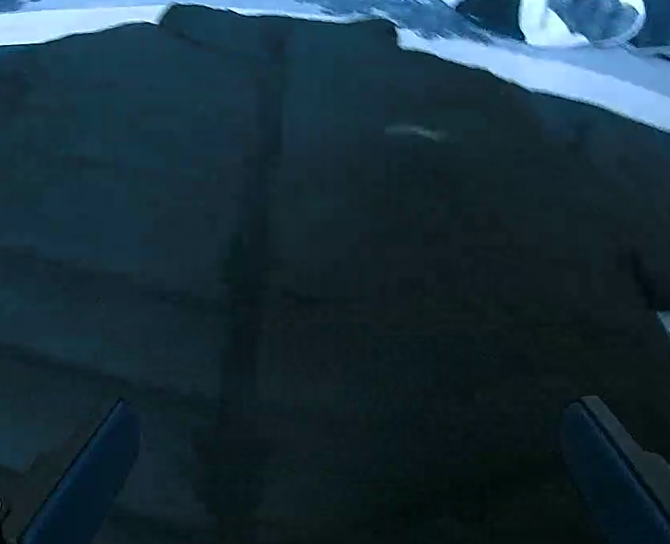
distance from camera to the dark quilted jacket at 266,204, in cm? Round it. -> 29 cm
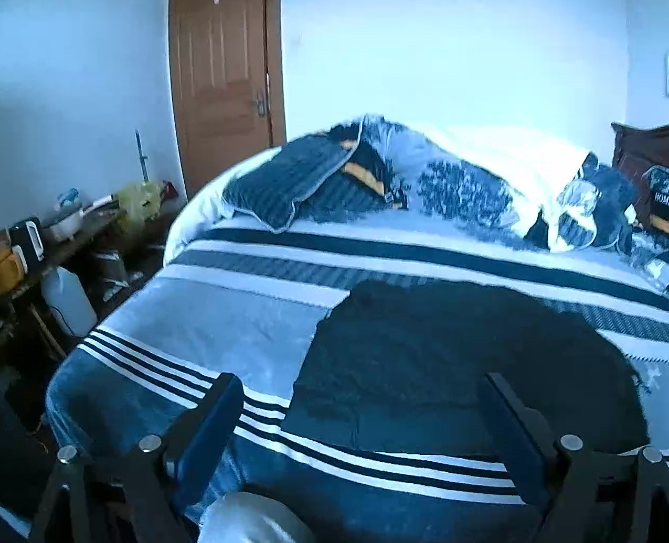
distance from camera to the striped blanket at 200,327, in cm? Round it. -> 62 cm
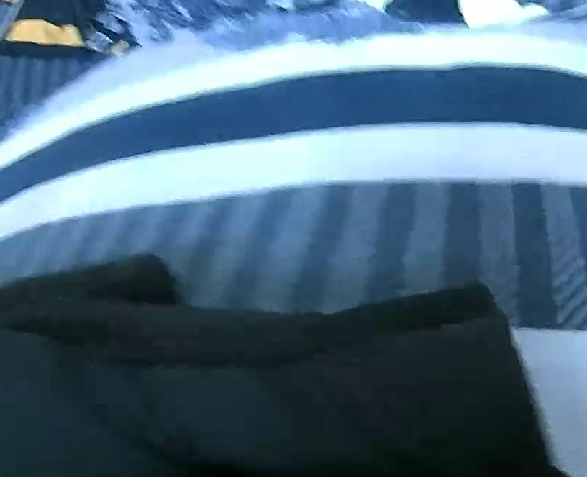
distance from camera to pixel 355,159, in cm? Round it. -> 27 cm
